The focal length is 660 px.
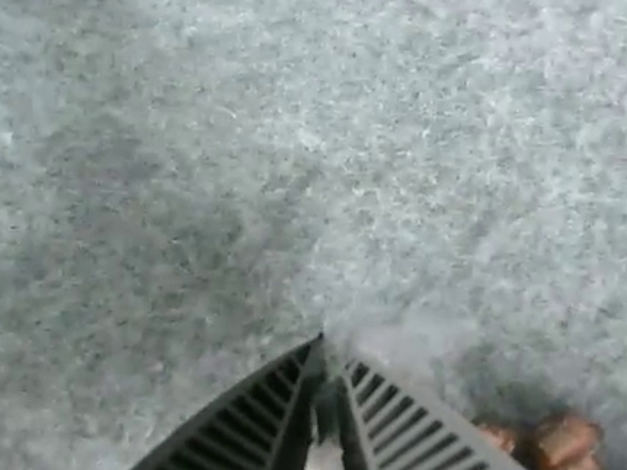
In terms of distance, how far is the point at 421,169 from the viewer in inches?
7.44

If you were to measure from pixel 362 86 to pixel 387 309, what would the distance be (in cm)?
6.8

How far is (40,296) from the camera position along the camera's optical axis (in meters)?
0.189

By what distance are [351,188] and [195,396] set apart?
0.072 metres

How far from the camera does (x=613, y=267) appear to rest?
17.6 cm

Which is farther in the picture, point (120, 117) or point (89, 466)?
point (120, 117)

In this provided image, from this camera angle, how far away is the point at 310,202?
18.9 cm

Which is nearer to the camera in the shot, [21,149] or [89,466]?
[89,466]

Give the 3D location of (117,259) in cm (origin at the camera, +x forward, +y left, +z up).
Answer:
(19.0, 5.6, -0.7)

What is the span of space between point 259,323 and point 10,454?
7.3 cm

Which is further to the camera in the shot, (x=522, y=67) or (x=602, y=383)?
(x=522, y=67)

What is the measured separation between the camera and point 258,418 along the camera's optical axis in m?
0.109

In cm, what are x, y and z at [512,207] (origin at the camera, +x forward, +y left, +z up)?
(18.3, -5.6, 0.8)

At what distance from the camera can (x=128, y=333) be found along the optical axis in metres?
0.183

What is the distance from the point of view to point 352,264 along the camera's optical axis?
0.600 feet

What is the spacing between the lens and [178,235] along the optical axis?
19.1 cm

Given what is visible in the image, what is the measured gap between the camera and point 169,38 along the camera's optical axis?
0.688 ft

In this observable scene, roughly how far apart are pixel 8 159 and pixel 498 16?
0.154 meters

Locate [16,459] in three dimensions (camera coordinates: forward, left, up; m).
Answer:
(0.176, 0.078, -0.059)

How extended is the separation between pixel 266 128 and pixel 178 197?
33 mm

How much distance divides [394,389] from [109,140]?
0.128m
